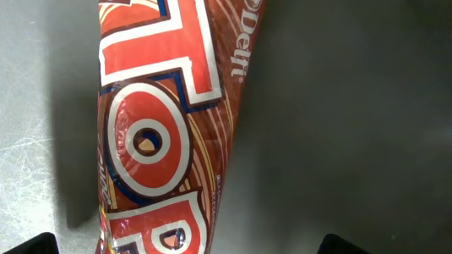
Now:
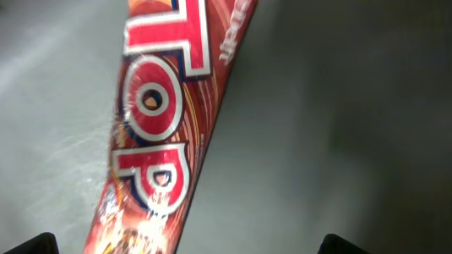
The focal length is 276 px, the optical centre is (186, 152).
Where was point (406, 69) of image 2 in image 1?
[331, 48]
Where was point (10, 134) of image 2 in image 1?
out of view
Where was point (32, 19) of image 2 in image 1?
out of view
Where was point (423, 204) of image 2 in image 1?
[374, 213]
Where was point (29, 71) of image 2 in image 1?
out of view
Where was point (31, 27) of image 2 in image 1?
out of view
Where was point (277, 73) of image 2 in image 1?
hidden
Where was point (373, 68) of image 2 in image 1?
[290, 49]
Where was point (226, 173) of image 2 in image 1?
hidden
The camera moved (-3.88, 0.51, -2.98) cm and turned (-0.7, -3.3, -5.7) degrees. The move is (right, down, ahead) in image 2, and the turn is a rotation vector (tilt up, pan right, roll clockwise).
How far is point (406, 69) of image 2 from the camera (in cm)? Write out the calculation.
Same point in image 1: (331, 48)
Lens distortion: small
With the camera's turn undone = (331, 48) rotated by (0.7, 3.3, 5.7) degrees = (363, 57)
Parallax in x = 363 - 406 = -43 px
Pixels from centre = 363 - 186 = 177 px
Depth = (focal length * move right - pixels from centre * move ahead) / parallax = (276 * (-3.88) - 177 * (-2.98)) / (-43) = (-1070.88 - (-527.46)) / (-43) = -543.42 / (-43) = 12.6 cm
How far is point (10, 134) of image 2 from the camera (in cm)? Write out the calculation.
Same point in image 1: out of view, so can't triangulate
Depth ≈ 13.1 cm
